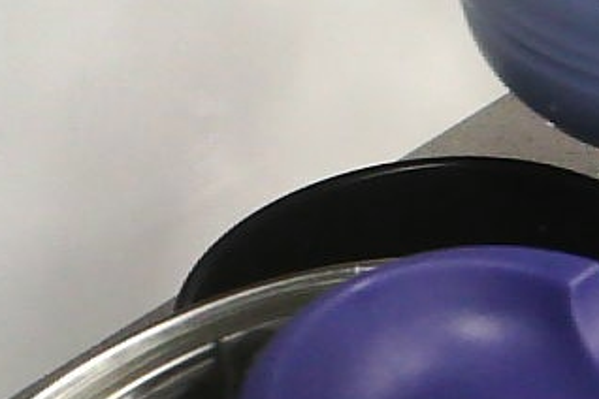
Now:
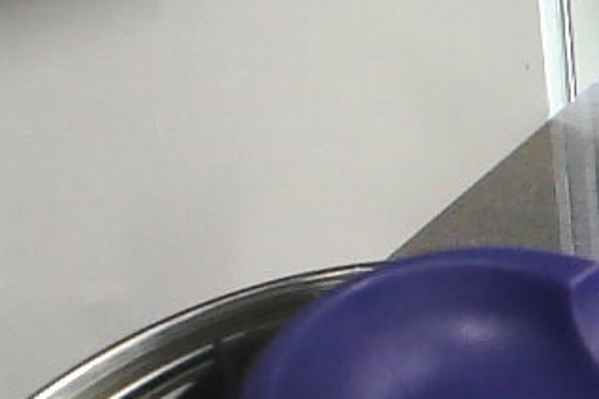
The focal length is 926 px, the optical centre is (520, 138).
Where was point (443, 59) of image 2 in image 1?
out of view
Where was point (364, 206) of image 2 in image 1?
[430, 74]
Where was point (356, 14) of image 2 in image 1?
out of view
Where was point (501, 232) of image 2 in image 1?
hidden
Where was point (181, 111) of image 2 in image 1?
out of view
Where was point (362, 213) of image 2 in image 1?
[427, 81]
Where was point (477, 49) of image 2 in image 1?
out of view
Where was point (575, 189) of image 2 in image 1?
out of view
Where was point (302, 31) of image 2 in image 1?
out of view
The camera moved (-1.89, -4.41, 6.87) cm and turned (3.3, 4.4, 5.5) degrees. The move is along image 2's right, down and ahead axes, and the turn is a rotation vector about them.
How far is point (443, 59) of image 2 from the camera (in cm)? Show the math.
In image 1: out of view, so can't triangulate
Depth by eye ≈ 69.1 cm
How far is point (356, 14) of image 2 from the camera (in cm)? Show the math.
In image 1: out of view, so can't triangulate
Depth by eye ≈ 59.4 cm
